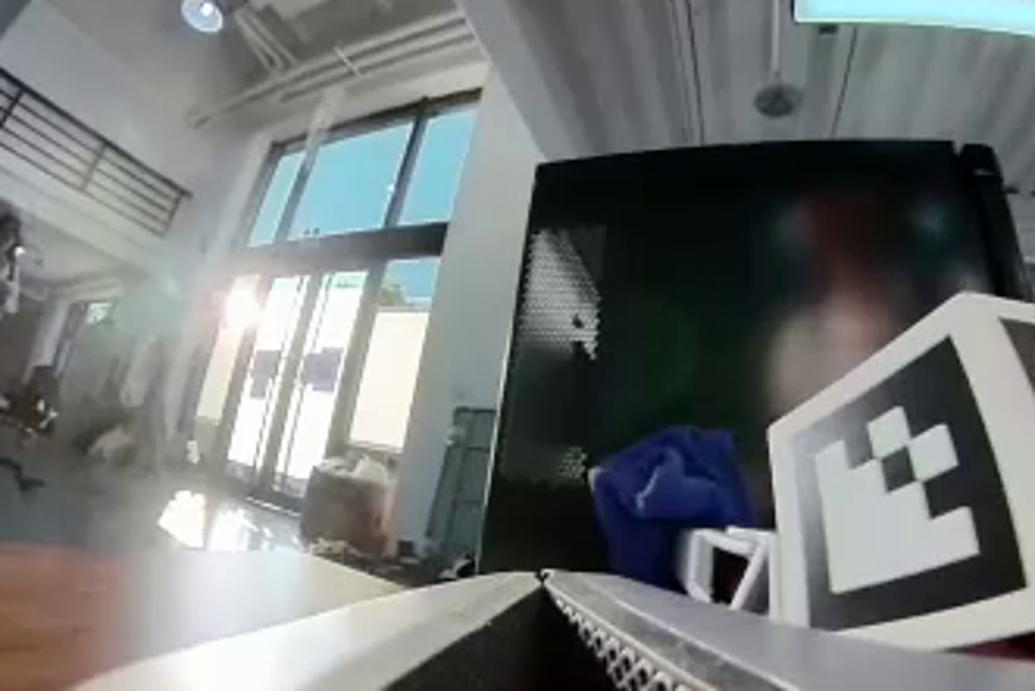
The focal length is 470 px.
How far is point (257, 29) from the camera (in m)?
4.64
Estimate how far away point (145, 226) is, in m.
5.16
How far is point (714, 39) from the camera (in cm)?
189.4
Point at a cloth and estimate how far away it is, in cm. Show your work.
Position in the image: (667, 483)
Edges: (599, 528), (747, 488)
Apparent span = √((747 - 599)² + (528 - 488)²) = 153 px
Physical span ≈ 8.0 cm
Depth = focal length · physical span / apparent span = 470 · 8.0 / 153 = 24.6 cm
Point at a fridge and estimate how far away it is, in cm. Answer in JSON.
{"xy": [748, 323], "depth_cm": 30.1}
